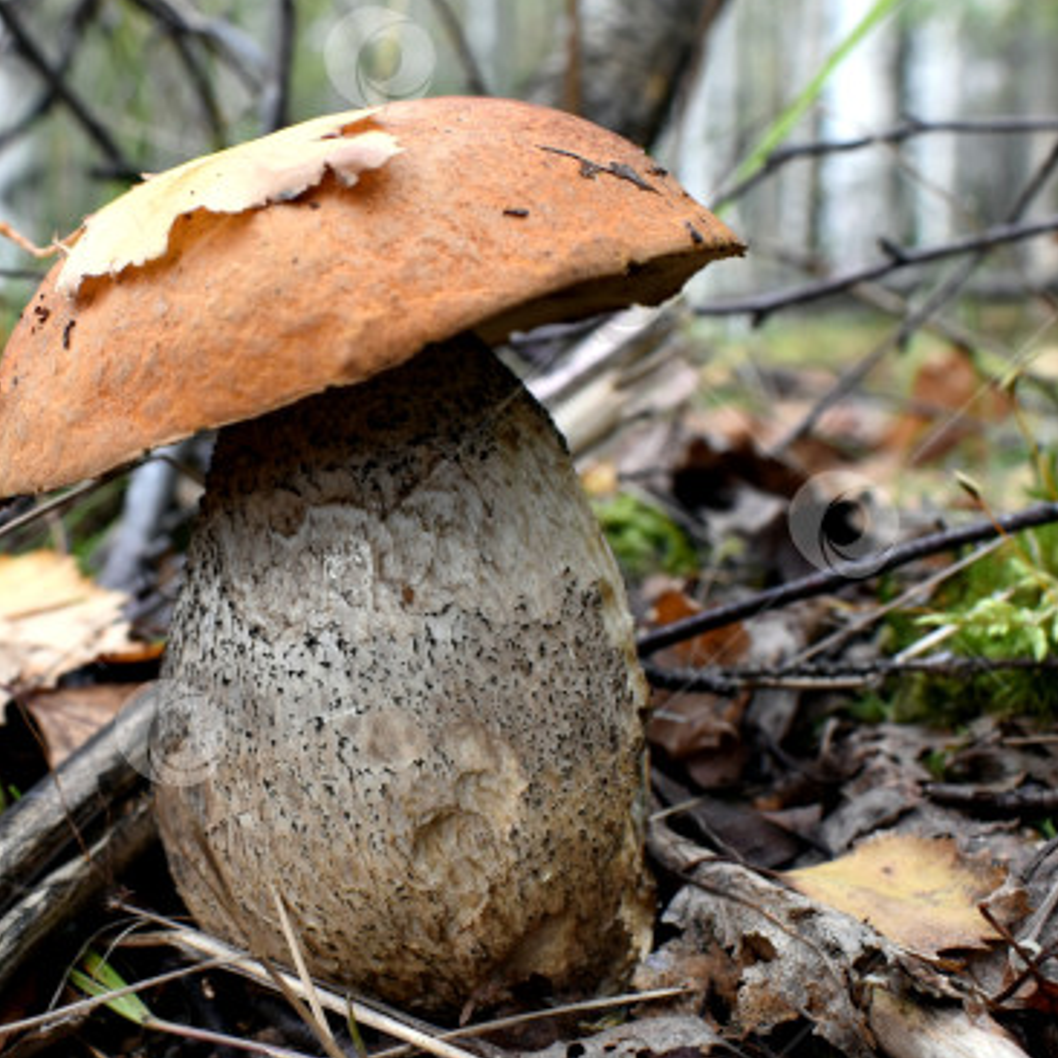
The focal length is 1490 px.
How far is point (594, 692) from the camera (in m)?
0.206
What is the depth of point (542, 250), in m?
0.171
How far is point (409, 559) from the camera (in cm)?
20.1
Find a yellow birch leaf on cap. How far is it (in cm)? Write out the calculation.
Pixel: (224, 192)
Edge pixels: (59, 264), (380, 125)
Size in pixels = √((380 − 59)² + (264 − 125)²) = 350 px
Physical size ≈ 4.3 cm
Depth = focal length × physical size ÷ size in pixels = 1490 × 4.3 ÷ 350 = 18.3 cm
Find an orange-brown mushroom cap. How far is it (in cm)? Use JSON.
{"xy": [328, 273], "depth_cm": 16.9}
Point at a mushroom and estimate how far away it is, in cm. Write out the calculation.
Pixel: (380, 533)
Edge pixels: (328, 117), (440, 1010)
Size in pixels = √((440 − 328)² + (1010 − 117)²) = 900 px
Physical size ≈ 12.1 cm
Depth = focal length × physical size ÷ size in pixels = 1490 × 12.1 ÷ 900 = 20.0 cm
